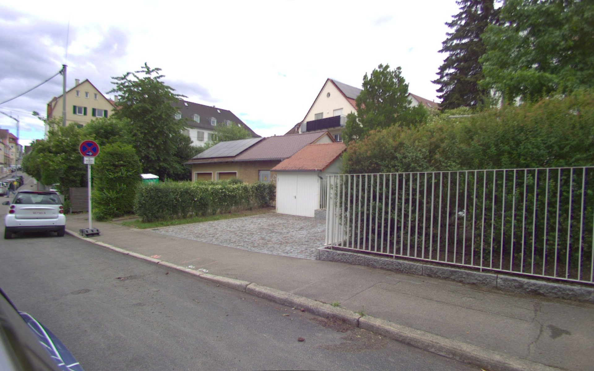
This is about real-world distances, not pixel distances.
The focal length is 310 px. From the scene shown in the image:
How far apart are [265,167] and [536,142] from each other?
657 inches

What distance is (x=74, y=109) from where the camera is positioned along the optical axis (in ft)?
173

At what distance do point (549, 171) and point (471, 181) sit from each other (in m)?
0.92

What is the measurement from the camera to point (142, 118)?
27798 millimetres

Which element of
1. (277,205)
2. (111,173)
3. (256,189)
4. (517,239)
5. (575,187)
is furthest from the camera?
(277,205)

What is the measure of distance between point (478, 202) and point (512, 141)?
1.17m

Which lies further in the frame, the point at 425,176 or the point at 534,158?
the point at 425,176

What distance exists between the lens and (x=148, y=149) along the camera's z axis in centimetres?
2727

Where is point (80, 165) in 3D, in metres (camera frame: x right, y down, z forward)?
(-12.67, -1.08, 18.50)

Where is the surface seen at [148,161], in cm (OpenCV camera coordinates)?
(-1305, -202, 2803)

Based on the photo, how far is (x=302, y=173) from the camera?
16034 mm

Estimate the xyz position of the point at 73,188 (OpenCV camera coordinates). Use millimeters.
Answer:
(-13191, 238, 18592)

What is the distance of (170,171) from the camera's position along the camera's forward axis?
28981 mm

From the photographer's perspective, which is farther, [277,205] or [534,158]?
[277,205]

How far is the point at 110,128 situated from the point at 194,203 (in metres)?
14.3

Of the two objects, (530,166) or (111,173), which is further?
(111,173)

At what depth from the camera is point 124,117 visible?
28.5m

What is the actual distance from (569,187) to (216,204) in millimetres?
13788

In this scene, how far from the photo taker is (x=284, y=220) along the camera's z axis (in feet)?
46.0

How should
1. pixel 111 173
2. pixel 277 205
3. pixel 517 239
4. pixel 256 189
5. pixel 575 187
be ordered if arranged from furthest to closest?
pixel 277 205 > pixel 256 189 > pixel 111 173 > pixel 517 239 > pixel 575 187

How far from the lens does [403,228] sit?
18.1 feet

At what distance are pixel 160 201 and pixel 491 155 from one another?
12151mm

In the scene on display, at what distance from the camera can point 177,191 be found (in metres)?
13.6
